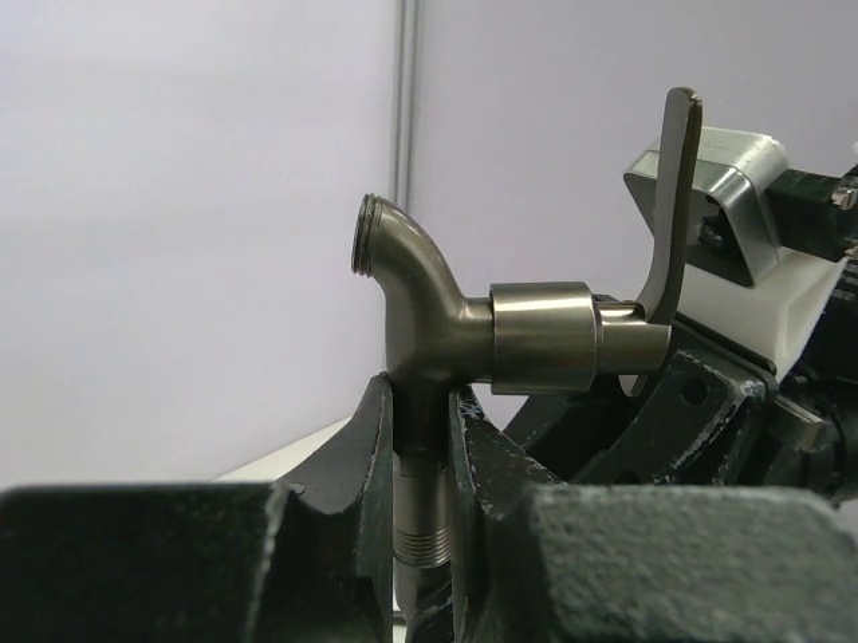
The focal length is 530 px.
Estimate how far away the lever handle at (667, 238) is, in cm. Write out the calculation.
True size ≈ 5.2 cm
Endpoints: (655, 322), (689, 88)
Size in pixels = sqrt((689 - 655)^2 + (322 - 88)^2) = 236 px
Depth = focal length * true size / size in pixels = 530 * 5.2 / 236 = 11.7 cm
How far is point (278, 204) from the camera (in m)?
0.733
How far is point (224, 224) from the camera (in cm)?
68.0
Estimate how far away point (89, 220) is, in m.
0.559
